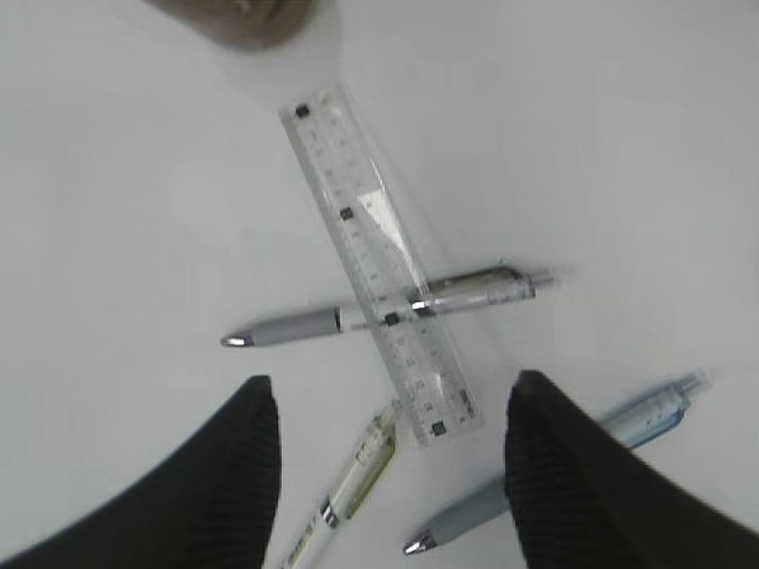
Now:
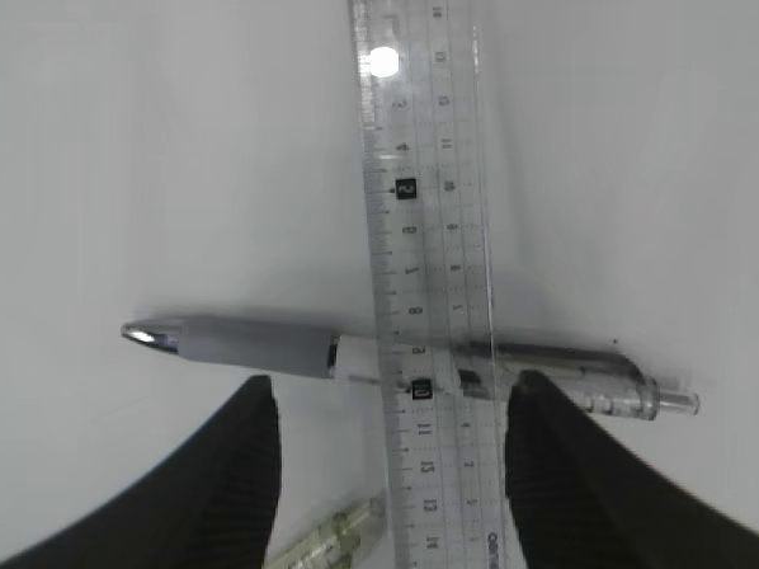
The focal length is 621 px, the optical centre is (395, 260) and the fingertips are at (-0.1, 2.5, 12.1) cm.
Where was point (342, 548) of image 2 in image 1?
[383, 433]
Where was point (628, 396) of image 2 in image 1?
[515, 288]
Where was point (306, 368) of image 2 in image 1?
[326, 330]
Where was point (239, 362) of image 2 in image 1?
[288, 338]
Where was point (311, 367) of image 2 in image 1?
[329, 329]
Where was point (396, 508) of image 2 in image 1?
[402, 392]
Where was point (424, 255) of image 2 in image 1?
[368, 245]
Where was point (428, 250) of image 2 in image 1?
[369, 241]
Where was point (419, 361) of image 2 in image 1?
[385, 304]
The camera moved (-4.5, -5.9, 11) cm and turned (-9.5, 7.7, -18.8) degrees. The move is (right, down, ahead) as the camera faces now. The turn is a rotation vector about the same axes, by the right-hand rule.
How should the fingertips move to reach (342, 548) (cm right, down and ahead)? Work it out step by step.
Match in image 1: (383, 433)
Lens distortion: small
With the camera's turn undone = (383, 433) rotated by (9.5, -7.7, 18.8) degrees = (264, 303)
Shift in y = 303 − 548 = -245 px
Pixels from centre = 303 − 260 = 43 px
Depth = (focal length × move down − pixels from centre × move ahead) ÷ shift = (621 × (-5.9) − 43 × 11) ÷ (-245) = (-3663.9 − 473) ÷ (-245) = -4136.9 ÷ (-245) = 16.9 cm
Right of the camera = (x − centre x) × depth ÷ focal length = (342 − 395) × 16.9 ÷ 621 = -1.4 cm
Down from the camera = (y − centre y) × depth ÷ focal length = (548 − 260) × 16.9 ÷ 621 = 7.8 cm
From the fingertips = (right, down, depth) − fingertips = (-1.4, 7.8, 16.9) − (-0.1, 2.5, 12.1) = (-1.3, 5.3, 4.8) cm
If I closed now, would that point be between the fingertips? no
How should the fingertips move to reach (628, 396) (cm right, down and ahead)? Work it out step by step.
Match in image 1: (515, 288)
Lens distortion: small
With the camera's turn undone = (515, 288) rotated by (9.5, -7.7, 18.8) degrees = (433, 210)
Shift in x = 433 − 628 = -195 px
Pixels from centre = 433 − 395 = 38 px
Depth = (focal length × move right − pixels from centre × move ahead) ÷ shift = (621 × (-4.5) − 38 × 11) ÷ (-195) = (-2794.5 − 418) ÷ (-195) = -3212.5 ÷ (-195) = 16.5 cm
Right of the camera = (x − centre x) × depth ÷ focal length = (628 − 395) × 16.5 ÷ 621 = 6.2 cm
Down from the camera = (y − centre y) × depth ÷ focal length = (396 − 260) × 16.5 ÷ 621 = 3.6 cm
From the fingertips = (right, down, depth) − fingertips = (6.2, 3.6, 16.5) − (-0.1, 2.5, 12.1) = (6.3, 1.1, 4.4) cm
If I closed now, would that point be between the fingertips? no
